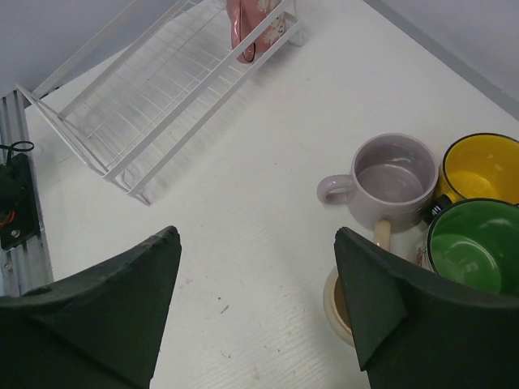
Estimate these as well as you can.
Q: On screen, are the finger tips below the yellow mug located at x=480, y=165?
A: Yes.
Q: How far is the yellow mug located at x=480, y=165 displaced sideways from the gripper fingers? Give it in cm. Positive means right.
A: 26.6
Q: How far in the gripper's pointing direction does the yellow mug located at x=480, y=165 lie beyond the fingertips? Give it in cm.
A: 18.8
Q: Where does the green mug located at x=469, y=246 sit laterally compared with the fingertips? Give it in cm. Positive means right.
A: 24.6
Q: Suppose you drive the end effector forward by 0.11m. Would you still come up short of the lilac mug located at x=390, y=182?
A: Yes.
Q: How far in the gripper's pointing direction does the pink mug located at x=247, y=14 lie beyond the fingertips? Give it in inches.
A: 16.3
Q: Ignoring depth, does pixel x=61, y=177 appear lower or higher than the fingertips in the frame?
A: Higher.
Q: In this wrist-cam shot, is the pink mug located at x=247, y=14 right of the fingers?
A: No.
